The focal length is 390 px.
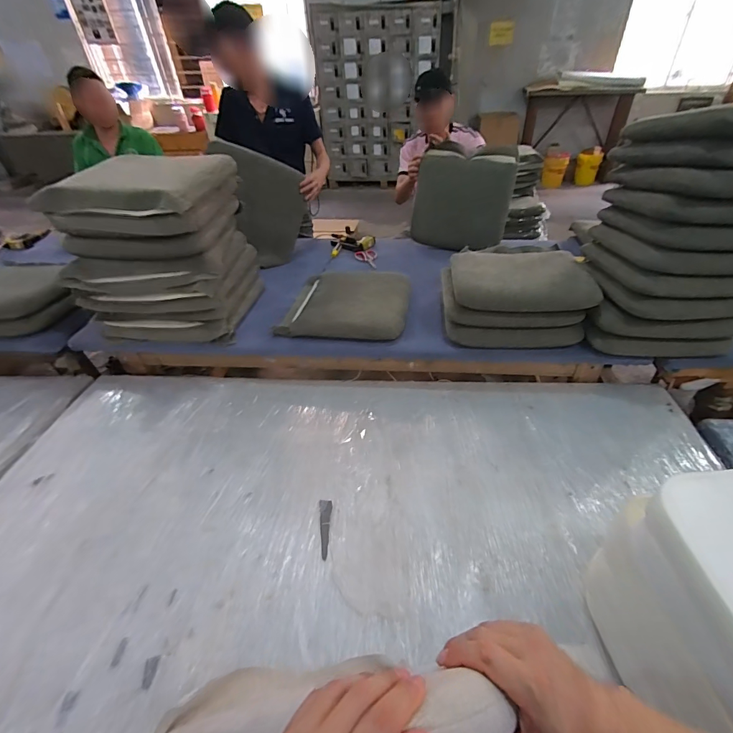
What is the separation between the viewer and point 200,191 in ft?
3.832

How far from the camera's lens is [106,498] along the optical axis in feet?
3.485

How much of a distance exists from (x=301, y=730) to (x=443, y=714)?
10.1cm

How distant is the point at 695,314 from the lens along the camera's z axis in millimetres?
1106

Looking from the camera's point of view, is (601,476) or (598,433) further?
(598,433)

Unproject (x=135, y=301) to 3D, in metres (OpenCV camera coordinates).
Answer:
(-0.741, -0.204, 1.314)

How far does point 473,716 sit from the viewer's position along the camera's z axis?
0.900 ft

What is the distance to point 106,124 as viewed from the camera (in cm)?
216.8

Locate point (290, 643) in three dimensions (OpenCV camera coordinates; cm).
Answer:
(-14.9, 55.5, 75.0)

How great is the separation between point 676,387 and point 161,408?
175.4 centimetres

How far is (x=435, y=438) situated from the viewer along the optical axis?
1142 millimetres

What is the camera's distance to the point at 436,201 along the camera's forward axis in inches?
71.28

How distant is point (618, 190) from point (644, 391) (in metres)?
0.647

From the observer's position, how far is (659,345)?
1.186 metres

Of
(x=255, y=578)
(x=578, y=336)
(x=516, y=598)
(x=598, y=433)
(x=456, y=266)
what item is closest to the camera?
(x=516, y=598)

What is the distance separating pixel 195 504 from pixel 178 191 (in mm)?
831

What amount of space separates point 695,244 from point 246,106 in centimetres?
183.4

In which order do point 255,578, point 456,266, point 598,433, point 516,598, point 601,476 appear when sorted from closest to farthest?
point 516,598 → point 255,578 → point 601,476 → point 598,433 → point 456,266

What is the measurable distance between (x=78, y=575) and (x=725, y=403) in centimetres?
202.3

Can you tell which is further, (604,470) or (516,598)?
(604,470)

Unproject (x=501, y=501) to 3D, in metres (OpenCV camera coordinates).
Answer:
(0.354, 0.353, 0.962)

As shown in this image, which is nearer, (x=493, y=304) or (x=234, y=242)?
(x=493, y=304)

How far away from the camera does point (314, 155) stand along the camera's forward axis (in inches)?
78.37
